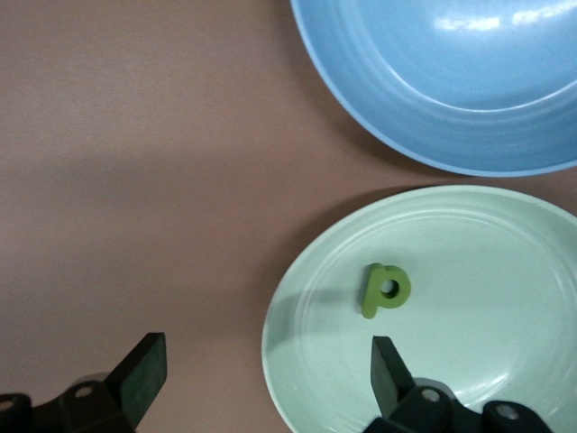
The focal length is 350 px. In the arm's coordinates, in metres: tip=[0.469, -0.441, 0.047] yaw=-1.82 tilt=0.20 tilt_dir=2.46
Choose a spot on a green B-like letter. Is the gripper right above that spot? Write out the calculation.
Green B-like letter: at (391, 298)
Where the gripper would land: (277, 314)
Gap right in the picture ≈ 0.064 m
Gap up in the picture ≈ 0.006 m
Picture right, in the arm's axes = (cos(yaw), sin(yaw)) = (cos(-1.82), sin(-1.82)) = (-0.247, -0.969)
Picture up, in the arm's axes = (-sin(yaw), cos(yaw)) = (0.969, -0.247)
Move = gap right * picture right + gap up * picture up = 0.064 * (-0.247, -0.969) + 0.006 * (0.969, -0.247) = (-0.010, -0.063) m
Target = tip + move = (0.469, -0.441) + (-0.010, -0.063) = (0.459, -0.504) m
Length of the move = sqrt((-0.010)^2 + (-0.063)^2) = 0.064 m
Lined up (within 0.02 m)? 0.064 >= 0.02, so no
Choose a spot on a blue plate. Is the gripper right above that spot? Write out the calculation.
Blue plate: at (463, 83)
Where the gripper would land: (277, 314)
Gap right in the picture ≈ 0.093 m
Gap up in the picture ≈ 0.121 m
Picture right, in the arm's axes = (cos(yaw), sin(yaw)) = (cos(-1.82), sin(-1.82)) = (-0.247, -0.969)
Picture up, in the arm's axes = (-sin(yaw), cos(yaw)) = (0.969, -0.247)
Move = gap right * picture right + gap up * picture up = 0.093 * (-0.247, -0.969) + 0.121 * (0.969, -0.247) = (0.094, -0.120) m
Target = tip + move = (0.469, -0.441) + (0.094, -0.120) = (0.563, -0.561) m
Length of the move = sqrt(0.094^2 + (-0.120)^2) = 0.152 m
Lined up (within 0.02 m)? 0.152 >= 0.02, so no
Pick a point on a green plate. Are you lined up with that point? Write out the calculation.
Green plate: at (485, 324)
Where the gripper would land: (277, 314)
Gap right in the picture ≈ 0.121 m
Gap up in the picture ≈ -0.014 m
Picture right, in the arm's axes = (cos(yaw), sin(yaw)) = (cos(-1.82), sin(-1.82)) = (-0.247, -0.969)
Picture up, in the arm's axes = (-sin(yaw), cos(yaw)) = (0.969, -0.247)
Move = gap right * picture right + gap up * picture up = 0.121 * (-0.247, -0.969) + (-0.014) * (0.969, -0.247) = (-0.043, -0.114) m
Target = tip + move = (0.469, -0.441) + (-0.043, -0.114) = (0.426, -0.555) m
Length of the move = sqrt((-0.043)^2 + (-0.114)^2) = 0.122 m
Lined up (within 0.02 m)? 0.122 >= 0.02, so no
